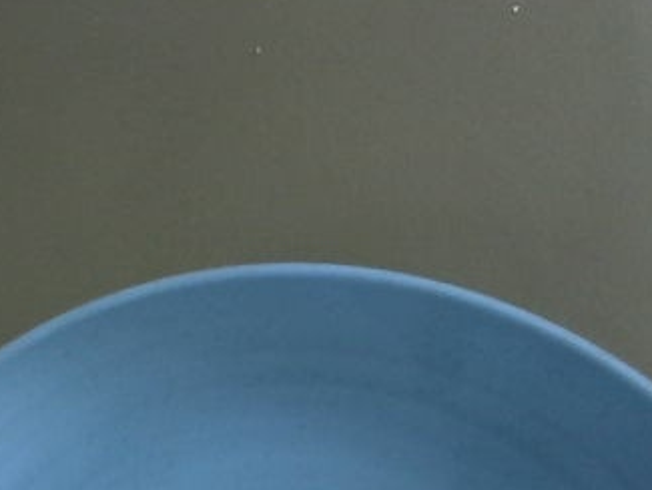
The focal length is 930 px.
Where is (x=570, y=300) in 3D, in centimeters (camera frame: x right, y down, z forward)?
(5.3, 1.2, 20.7)

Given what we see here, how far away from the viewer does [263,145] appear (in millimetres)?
222

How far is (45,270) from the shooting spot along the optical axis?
0.221 meters

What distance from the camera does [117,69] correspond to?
231mm

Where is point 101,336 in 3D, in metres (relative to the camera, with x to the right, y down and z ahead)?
(-0.046, 0.019, 0.187)

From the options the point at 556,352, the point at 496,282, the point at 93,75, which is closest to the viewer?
the point at 556,352

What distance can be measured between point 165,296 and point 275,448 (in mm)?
42

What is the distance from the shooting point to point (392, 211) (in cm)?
21.6

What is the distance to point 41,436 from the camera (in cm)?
19.1

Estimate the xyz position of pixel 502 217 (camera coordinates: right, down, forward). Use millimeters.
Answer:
(39, -6, 213)

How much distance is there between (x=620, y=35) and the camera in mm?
220

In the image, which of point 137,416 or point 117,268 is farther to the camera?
point 117,268

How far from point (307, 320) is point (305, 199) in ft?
0.126

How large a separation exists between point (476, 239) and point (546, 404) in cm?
4.4

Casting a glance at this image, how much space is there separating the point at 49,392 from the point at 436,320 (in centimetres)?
8.1

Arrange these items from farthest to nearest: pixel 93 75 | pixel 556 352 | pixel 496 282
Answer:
pixel 93 75 > pixel 496 282 > pixel 556 352

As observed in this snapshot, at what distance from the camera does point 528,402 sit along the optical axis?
0.611 ft

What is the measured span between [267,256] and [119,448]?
0.056 m

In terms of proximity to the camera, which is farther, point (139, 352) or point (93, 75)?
point (93, 75)

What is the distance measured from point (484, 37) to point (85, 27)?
0.097m

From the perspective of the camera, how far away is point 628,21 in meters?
0.220

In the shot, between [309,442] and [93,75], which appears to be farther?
[93,75]

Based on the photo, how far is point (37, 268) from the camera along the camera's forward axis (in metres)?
0.221
